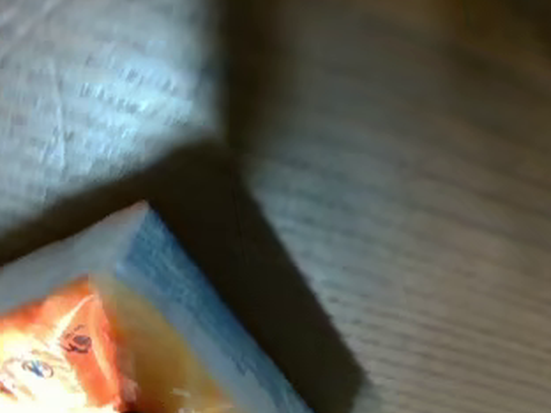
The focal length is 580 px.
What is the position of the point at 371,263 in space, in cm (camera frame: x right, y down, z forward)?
(1.8, 1.1, 10.5)

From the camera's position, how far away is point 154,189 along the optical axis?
0.10 meters

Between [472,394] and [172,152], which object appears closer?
[172,152]

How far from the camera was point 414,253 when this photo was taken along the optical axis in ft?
0.34

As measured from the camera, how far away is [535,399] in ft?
0.39

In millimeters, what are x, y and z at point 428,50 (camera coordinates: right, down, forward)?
(23, -24, 86)

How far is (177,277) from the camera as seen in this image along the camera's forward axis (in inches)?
3.89

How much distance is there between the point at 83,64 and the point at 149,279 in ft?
0.11

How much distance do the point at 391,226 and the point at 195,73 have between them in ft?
0.14

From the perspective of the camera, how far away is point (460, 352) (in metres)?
0.11

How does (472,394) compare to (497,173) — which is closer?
(497,173)

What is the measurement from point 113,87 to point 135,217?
0.02m

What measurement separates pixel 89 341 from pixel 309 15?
0.06 metres

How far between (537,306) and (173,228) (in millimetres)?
71

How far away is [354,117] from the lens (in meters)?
0.09

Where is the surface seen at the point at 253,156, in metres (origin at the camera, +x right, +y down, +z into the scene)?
(-0.003, -0.008, 0.097)

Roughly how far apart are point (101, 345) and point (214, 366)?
1.8cm

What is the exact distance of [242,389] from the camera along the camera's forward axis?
9.8 centimetres

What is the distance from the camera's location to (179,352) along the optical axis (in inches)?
3.50

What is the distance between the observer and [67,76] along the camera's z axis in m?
0.09
